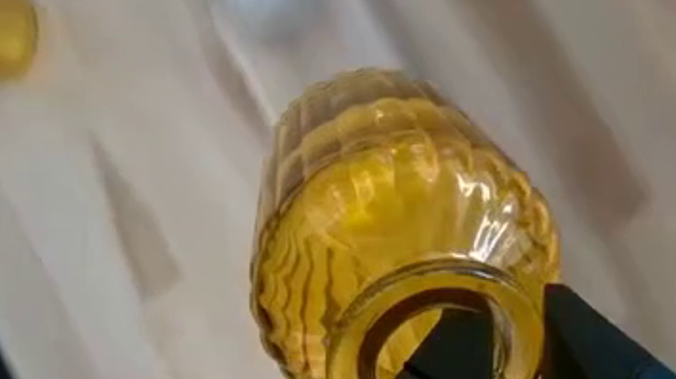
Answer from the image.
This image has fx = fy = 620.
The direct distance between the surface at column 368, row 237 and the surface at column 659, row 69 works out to 0.29 metres.
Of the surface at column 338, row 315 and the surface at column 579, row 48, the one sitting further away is the surface at column 579, row 48.
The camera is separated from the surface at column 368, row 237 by 0.10 metres.
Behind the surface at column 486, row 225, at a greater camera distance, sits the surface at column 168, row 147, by 0.31 metres.
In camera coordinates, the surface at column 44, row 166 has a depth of 0.44 metres.
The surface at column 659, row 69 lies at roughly 0.33 metres from the camera.
